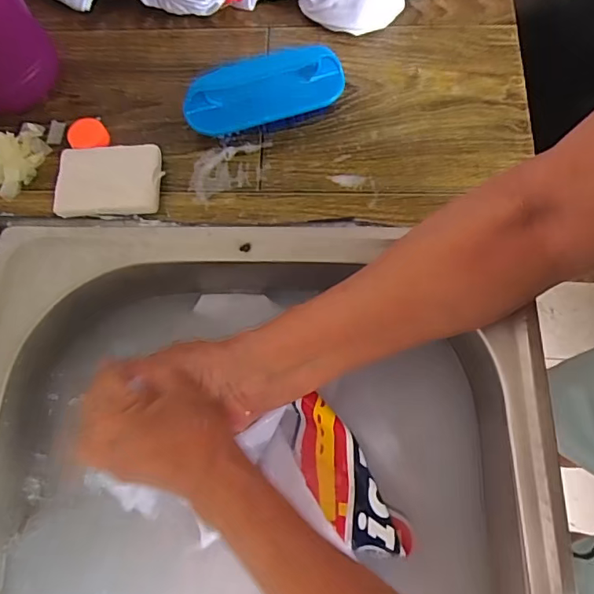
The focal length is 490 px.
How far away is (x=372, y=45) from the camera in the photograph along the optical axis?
0.444 m

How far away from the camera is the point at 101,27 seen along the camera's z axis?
18.15 inches

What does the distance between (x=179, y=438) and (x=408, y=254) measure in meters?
0.181

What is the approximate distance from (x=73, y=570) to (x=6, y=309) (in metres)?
0.196

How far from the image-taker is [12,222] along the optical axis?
388mm

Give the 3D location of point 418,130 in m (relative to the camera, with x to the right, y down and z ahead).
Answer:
(0.100, -0.137, 0.410)

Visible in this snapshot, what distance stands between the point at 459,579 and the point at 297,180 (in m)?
0.310

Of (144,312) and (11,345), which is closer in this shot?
(11,345)

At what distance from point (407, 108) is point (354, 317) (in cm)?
20.2

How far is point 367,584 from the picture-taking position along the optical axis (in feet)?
0.874

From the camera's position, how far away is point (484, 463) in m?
0.365

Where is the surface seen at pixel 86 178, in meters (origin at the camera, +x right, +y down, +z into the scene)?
(-0.164, -0.092, 0.383)

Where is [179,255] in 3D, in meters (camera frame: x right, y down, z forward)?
(-0.091, -0.032, 0.380)

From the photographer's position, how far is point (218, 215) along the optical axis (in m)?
0.389

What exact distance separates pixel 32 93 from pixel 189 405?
0.313 metres

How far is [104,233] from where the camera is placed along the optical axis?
0.384 m

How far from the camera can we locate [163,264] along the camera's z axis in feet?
1.257

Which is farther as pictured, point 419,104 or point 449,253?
point 419,104

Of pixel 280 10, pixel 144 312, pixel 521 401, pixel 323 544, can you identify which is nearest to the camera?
pixel 323 544

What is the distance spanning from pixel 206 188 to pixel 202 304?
9.8 centimetres

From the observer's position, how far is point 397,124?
412mm

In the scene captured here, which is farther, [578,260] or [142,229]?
[142,229]

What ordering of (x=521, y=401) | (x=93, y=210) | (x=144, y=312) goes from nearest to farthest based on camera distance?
(x=521, y=401)
(x=93, y=210)
(x=144, y=312)
